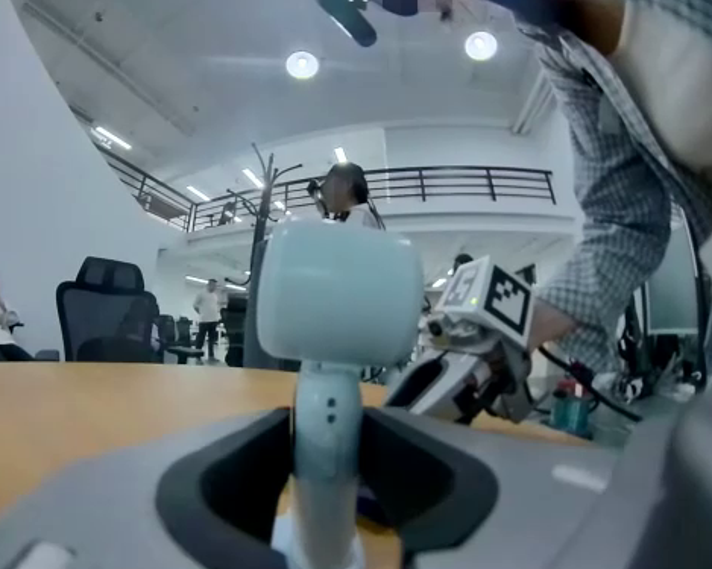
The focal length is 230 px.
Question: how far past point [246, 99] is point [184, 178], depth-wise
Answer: 3.7 ft

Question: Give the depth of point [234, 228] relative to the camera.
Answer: 11.6 ft

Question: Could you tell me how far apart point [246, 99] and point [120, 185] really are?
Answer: 10.4 ft

